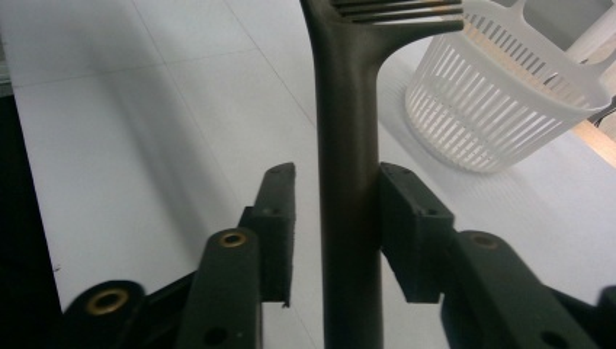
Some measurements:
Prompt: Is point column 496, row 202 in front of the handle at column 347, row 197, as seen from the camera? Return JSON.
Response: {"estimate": false}

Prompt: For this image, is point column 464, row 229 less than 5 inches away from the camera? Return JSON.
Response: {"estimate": false}

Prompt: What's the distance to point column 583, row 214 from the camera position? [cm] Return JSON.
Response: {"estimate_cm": 30.0}

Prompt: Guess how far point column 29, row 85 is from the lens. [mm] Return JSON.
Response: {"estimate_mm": 233}

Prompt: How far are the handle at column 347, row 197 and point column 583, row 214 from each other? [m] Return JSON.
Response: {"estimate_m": 0.328}

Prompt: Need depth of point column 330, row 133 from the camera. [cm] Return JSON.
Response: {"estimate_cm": 9.5}

